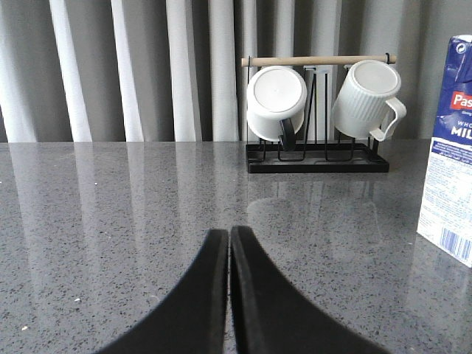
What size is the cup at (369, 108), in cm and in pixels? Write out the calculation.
True span ≈ 11.4 cm
Edges: (357, 137), (389, 65)
Apparent span = √((389 − 357)² + (137 − 65)²) = 79 px
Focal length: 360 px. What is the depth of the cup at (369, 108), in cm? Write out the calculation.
Depth = focal length × true span / apparent span = 360 × 11.4 / 79 = 51.9 cm
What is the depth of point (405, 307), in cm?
28.2
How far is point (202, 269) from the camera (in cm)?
8.7
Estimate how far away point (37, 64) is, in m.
0.740
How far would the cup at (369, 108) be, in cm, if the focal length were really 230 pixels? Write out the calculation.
Depth = focal length × true span / apparent span = 230 × 11.4 / 79 = 33.2 cm
